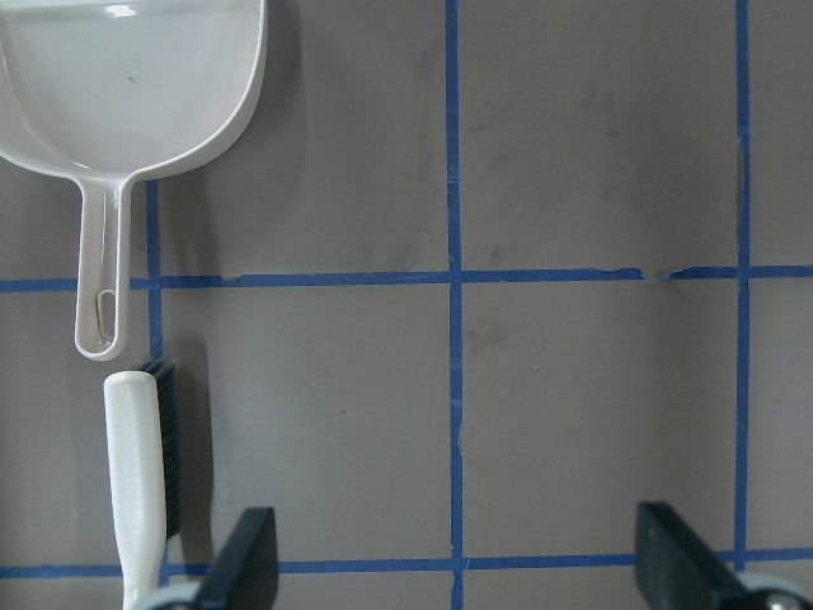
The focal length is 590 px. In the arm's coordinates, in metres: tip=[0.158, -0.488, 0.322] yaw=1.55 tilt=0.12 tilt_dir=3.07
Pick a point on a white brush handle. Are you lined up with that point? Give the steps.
White brush handle: at (131, 394)
Spot straight below the gripper: (423, 384)
Error right in the picture ≈ -0.216 m
Error up in the picture ≈ 0.001 m
Picture right, in the arm's axes = (cos(yaw), sin(yaw)) = (cos(1.55), sin(1.55)) = (0.021, 1.000)
Picture up, in the arm's axes = (-sin(yaw), cos(yaw)) = (-1.000, 0.021)
Move = error right × picture right + error up × picture up = -0.216 × (0.021, 1.000) + 0.001 × (-1.000, 0.021) = (-0.006, -0.216) m
Goal = tip + move = (0.158, -0.488) + (-0.006, -0.216) = (0.152, -0.704) m
Distance to move = √((-0.006)² + (-0.216)²) = 0.216 m
Lined up (within 0.02 m)? 0.216 ≥ 0.02, so no
